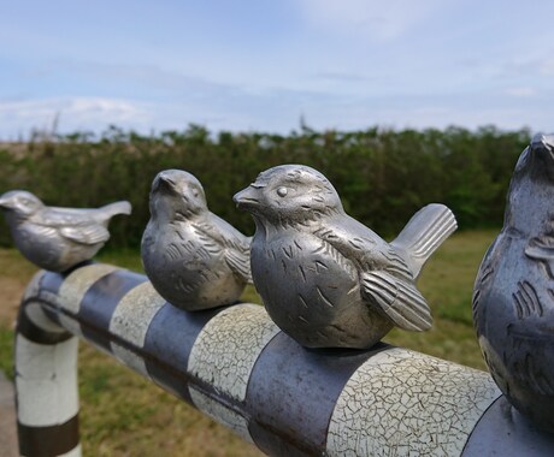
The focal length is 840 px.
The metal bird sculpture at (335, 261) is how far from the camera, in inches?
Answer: 19.7 inches.
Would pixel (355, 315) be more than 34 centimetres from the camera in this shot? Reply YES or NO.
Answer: YES.
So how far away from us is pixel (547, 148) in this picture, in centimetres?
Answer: 39.5 centimetres.
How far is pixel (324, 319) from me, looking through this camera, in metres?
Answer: 0.496 metres.
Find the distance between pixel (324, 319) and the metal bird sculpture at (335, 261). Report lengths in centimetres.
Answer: 3.5 centimetres.
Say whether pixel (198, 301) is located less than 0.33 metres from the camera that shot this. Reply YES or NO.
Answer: NO.
